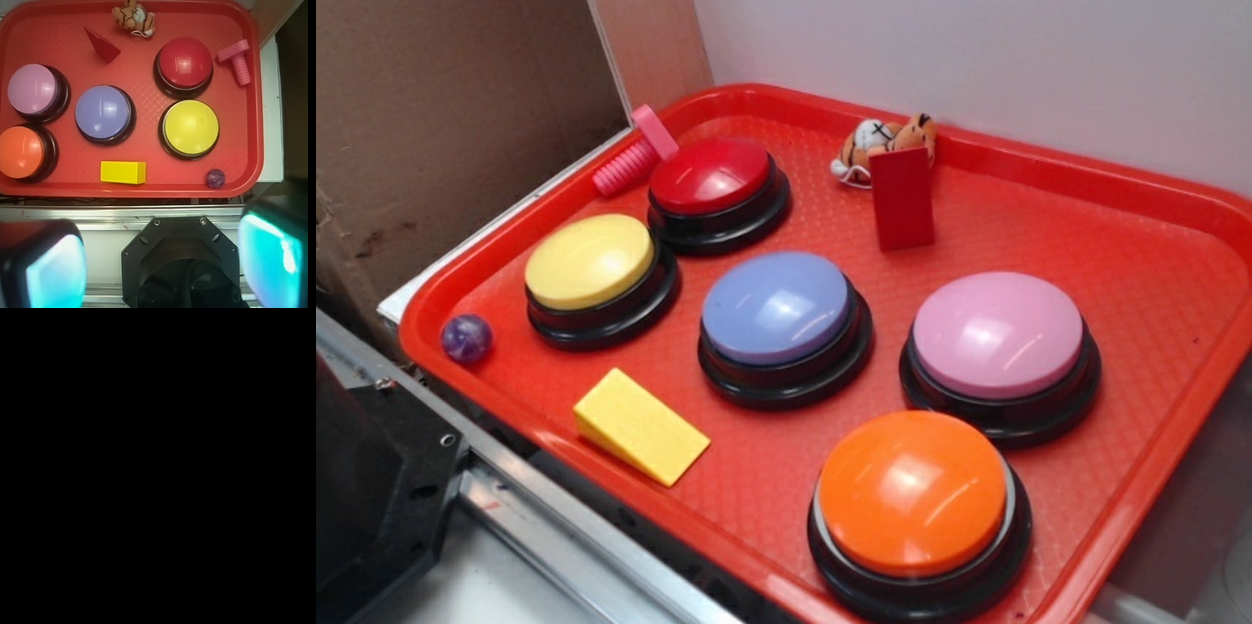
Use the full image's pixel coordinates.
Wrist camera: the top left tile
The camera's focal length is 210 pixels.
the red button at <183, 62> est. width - 7.2 centimetres
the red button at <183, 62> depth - 28.0 centimetres
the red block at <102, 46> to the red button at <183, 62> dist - 11.2 centimetres
